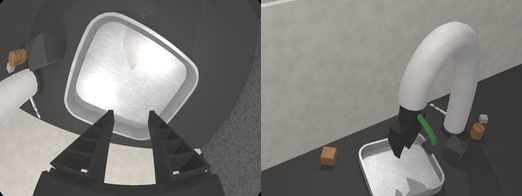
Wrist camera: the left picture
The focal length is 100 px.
[request] What's the range from the camera to the cube @ (43, 50)? Give it in cm. Roughly is fine. Tell me briefly.
[reply] The cube @ (43, 50) sits 11 centimeters from the camera.
[request] How much is the distance from the cube @ (43, 50) to point (104, 83)? Give it in cm. Roughly is fine. Use a full sentence.
[reply] In the real scene, the cube @ (43, 50) and point (104, 83) are separated by 14 centimeters, point to point.
[request] I want to know how far point (216, 28) is from the tray @ (127, 75). Give it in cm. Roughly is fine. Tell me briefly.
[reply] Between point (216, 28) and the tray @ (127, 75), the distance is 28 centimeters.
[request] Point (233, 96) further away than the tray @ (127, 75)?
[reply] Yes
